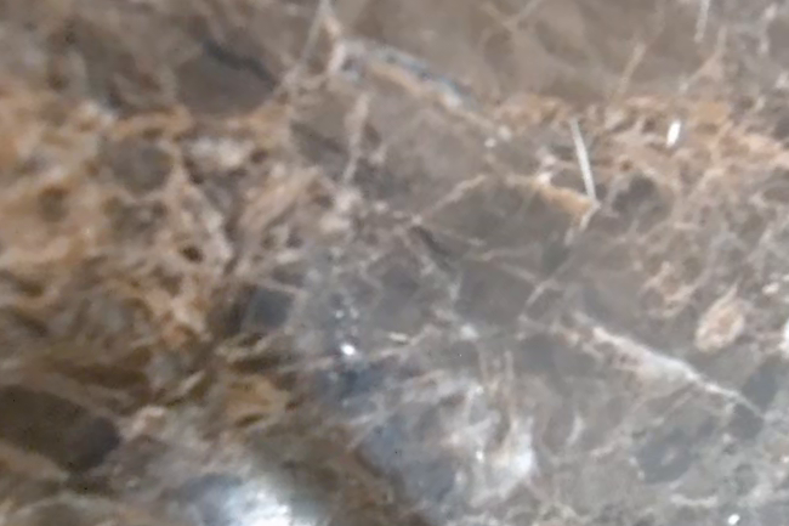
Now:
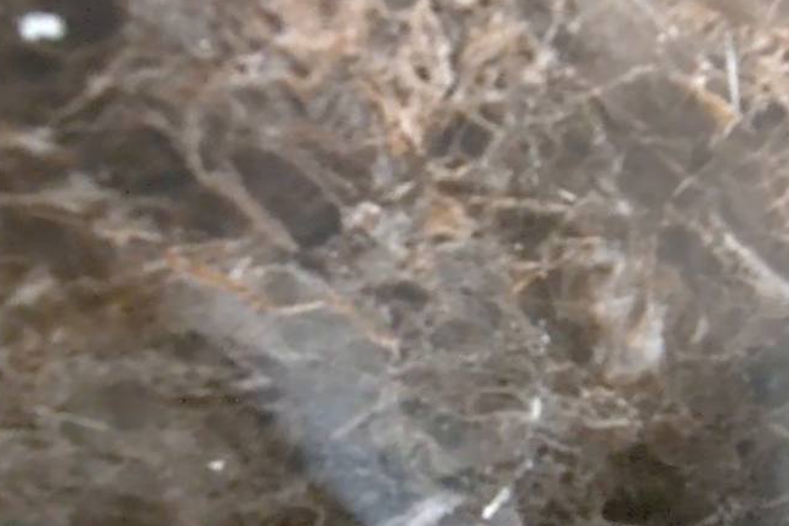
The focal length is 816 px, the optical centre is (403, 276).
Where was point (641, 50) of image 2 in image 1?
[467, 162]
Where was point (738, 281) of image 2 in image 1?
[615, 371]
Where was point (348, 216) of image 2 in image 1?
[127, 427]
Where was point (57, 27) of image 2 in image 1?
out of view
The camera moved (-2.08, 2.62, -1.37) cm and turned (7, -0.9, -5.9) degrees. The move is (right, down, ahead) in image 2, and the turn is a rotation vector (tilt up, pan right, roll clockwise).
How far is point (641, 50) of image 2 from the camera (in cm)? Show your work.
Match in image 1: (467, 162)
Lens distortion: small, but non-square pixels can throw off triangulation
Estimated depth ≈ 10.1 cm
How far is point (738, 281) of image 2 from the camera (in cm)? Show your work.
Match in image 1: (615, 371)
Lens distortion: small
Corrected for the turn = (615, 371) rotated by (-7, 0.9, 5.9) degrees = (618, 497)
Shift in y = 497 − 281 = 216 px
Pixels from centre = 497 − 276 = 221 px
Depth = (focal length × move down − pixels from centre × move ahead) / shift = (816 × 2.62 − 221 × (-1.37)) / 216 = (2137.92 − (-302.77)) / 216 = 2440.69 / 216 = 11.3 cm
